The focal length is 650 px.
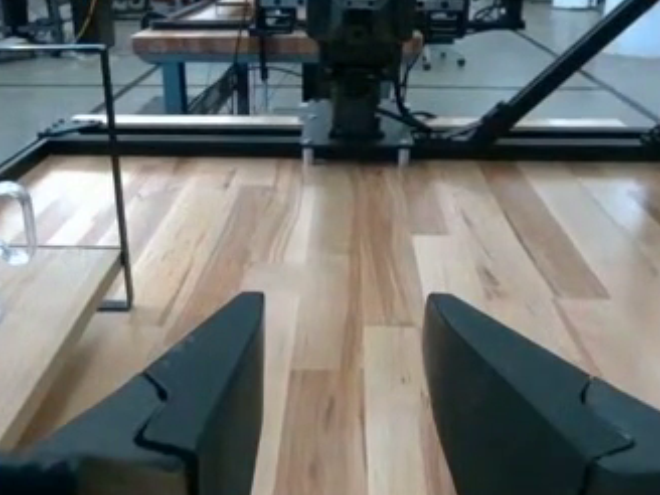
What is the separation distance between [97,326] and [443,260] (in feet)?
0.888

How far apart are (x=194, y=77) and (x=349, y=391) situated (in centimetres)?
203.6

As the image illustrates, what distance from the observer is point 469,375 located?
8.7 cm

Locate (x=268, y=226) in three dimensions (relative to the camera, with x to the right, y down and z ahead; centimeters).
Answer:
(-5.6, -2.0, 59.2)

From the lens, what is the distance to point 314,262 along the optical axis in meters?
0.526

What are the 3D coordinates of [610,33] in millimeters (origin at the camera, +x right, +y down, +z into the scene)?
(300, -230, 701)

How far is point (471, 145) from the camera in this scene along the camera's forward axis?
0.768m

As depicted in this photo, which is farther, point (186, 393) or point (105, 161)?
point (105, 161)

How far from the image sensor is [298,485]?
1.039 ft

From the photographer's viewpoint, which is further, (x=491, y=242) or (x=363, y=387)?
(x=491, y=242)

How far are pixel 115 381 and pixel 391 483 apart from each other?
172 mm

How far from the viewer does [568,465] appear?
65mm

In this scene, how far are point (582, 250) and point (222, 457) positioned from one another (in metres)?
0.531

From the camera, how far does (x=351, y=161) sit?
0.753 meters

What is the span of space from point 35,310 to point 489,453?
339 millimetres

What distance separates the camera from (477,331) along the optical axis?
9.1cm

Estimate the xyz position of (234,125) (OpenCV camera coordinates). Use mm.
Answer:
(-126, -159, 842)

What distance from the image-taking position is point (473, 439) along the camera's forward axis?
0.087 metres

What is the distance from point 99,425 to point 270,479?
274 mm

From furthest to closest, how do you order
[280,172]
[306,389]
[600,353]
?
[280,172]
[600,353]
[306,389]

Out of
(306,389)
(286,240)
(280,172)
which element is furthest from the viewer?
(280,172)

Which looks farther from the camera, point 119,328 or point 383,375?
point 119,328

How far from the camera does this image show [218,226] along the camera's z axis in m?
0.590
